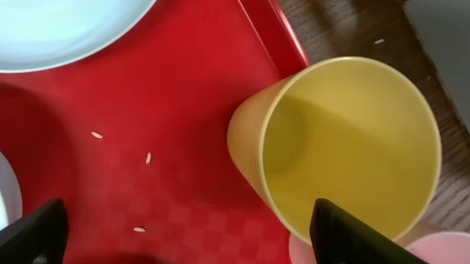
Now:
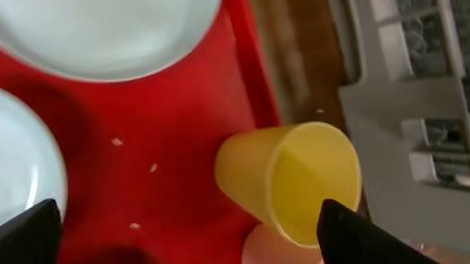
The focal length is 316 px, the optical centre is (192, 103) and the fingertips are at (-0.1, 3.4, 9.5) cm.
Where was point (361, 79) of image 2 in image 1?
out of view
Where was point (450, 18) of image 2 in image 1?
out of view
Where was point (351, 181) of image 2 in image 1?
[422, 131]
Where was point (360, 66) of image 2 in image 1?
out of view
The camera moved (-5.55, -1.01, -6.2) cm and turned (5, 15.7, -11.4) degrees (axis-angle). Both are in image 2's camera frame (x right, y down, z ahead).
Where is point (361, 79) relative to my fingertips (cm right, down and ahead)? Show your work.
Match in image 1: out of view, so can't triangulate
Estimated depth ≈ 29.1 cm
Right of the camera ≈ 15.8 cm
Down from the camera ≈ -2.3 cm
From the fingertips = (right, down, depth) - fingertips = (15.8, -2.3, 29.1) - (-0.1, 3.4, 9.5) = (15.9, -5.7, 19.6) cm
Is that point where the fingertips would close? no
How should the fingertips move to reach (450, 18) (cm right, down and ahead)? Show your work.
Match in image 1: out of view, so can't triangulate
Estimated depth ≈ 22.5 cm
Right of the camera ≈ 18.7 cm
Down from the camera ≈ -6.1 cm
From the fingertips = (right, down, depth) - fingertips = (18.7, -6.1, 22.5) - (-0.1, 3.4, 9.5) = (18.8, -9.5, 13.0) cm
Is that point where the fingertips would close? no
